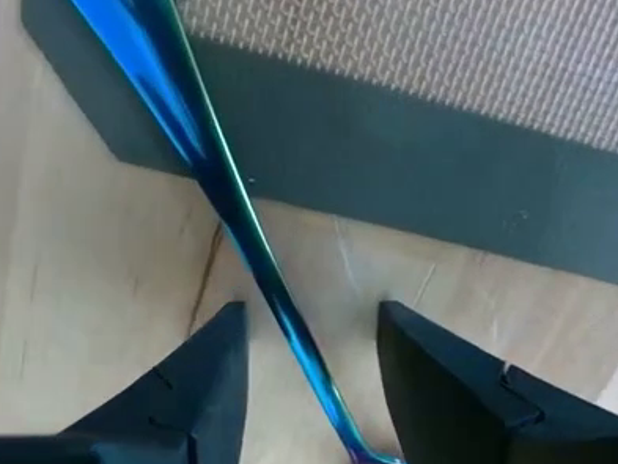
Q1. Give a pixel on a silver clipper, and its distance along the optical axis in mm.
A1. I'd need a view that shows the silver clipper, and this one doesn't.

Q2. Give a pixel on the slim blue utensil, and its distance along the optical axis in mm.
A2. (249, 246), 96 mm

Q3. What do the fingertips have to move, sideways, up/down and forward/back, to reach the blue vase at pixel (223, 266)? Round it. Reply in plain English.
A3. I can't spot any blue vase.

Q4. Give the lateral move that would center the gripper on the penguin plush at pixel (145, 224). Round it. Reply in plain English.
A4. This photo doesn't show any penguin plush.

